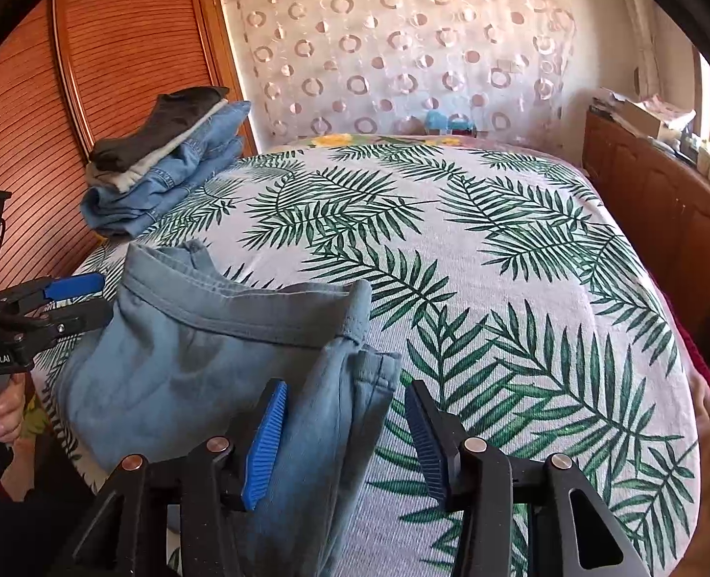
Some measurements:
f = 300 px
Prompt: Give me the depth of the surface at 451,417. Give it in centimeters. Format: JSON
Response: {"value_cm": 8.7}

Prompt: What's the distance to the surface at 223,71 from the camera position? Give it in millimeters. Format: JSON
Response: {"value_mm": 1057}

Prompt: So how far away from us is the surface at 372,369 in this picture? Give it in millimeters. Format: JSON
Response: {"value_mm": 131}

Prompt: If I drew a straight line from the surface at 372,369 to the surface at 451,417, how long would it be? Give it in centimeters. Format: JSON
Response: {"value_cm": 4.9}

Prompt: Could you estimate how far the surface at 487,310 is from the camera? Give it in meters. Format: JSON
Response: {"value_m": 0.178}

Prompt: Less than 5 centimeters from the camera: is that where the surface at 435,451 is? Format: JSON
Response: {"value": false}

